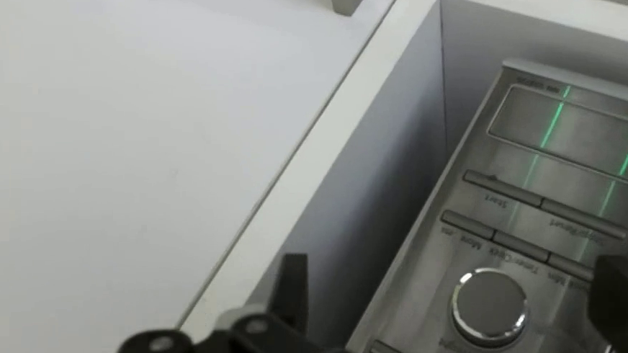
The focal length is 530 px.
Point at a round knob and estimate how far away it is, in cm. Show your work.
Location: (489, 311)
Edge pixels: (489, 268), (489, 347)
Apparent size = 347 - 268 = 79 px
Physical size: about 2.9 cm
Distance = focal length * physical size / apparent size = 530 * 2.9 / 79 = 19.5 cm
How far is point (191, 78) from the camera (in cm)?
27.2
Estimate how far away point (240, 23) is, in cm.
28.2
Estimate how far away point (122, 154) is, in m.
0.260
